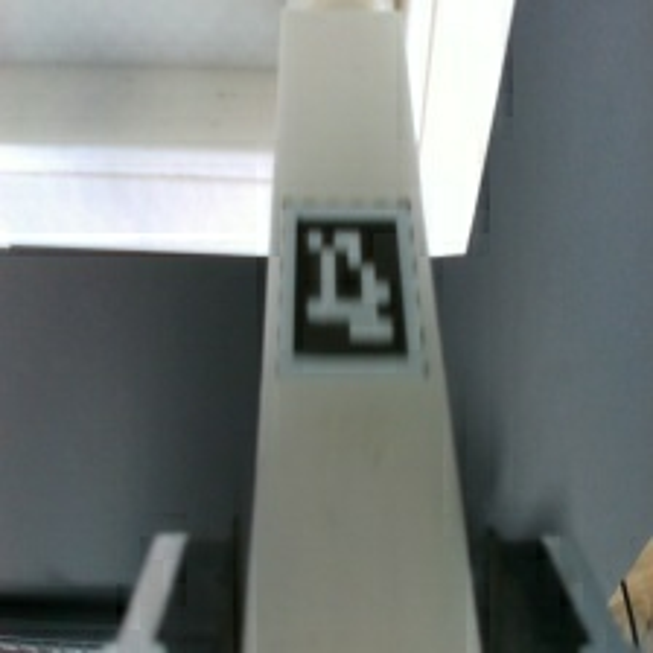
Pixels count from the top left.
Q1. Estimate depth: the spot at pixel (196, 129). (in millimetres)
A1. About 155 mm

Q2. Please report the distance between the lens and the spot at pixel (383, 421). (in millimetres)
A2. About 68 mm

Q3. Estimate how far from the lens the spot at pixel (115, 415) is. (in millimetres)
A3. About 284 mm

